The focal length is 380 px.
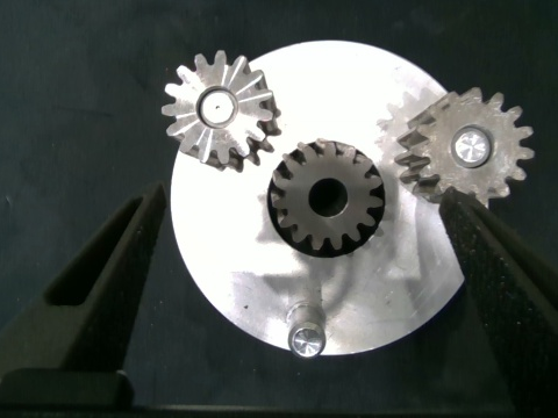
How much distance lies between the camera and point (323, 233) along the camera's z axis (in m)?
0.148

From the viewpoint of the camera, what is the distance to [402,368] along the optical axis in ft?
0.566

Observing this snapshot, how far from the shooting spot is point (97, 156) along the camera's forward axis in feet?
0.575

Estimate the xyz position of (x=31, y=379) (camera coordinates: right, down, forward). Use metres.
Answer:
(-0.041, 0.028, 0.061)

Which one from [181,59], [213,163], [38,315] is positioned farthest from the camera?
[181,59]

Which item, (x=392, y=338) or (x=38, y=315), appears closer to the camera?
(x=38, y=315)

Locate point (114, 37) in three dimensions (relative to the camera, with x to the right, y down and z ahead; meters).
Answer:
(-0.077, -0.080, 0.174)

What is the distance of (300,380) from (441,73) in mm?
153

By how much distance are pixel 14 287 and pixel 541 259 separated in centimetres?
21.2

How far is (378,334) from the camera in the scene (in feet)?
0.541

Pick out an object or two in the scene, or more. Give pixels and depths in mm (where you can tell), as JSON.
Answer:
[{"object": "disc", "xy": [248, 273], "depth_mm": 165}, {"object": "short white-grey cylindrical peg", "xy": [305, 338], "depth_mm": 141}, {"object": "darker spur gear", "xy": [324, 200]}, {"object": "small silver-grey metal spur gear", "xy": [220, 113], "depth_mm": 140}]

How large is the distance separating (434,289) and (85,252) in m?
0.137

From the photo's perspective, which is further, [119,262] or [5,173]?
[5,173]

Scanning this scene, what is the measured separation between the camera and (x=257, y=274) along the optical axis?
0.542ft

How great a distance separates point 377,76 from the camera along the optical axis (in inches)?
6.36

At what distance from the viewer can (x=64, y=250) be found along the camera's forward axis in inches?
6.98

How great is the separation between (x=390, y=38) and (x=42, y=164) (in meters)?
0.172

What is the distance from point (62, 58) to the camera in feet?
0.575
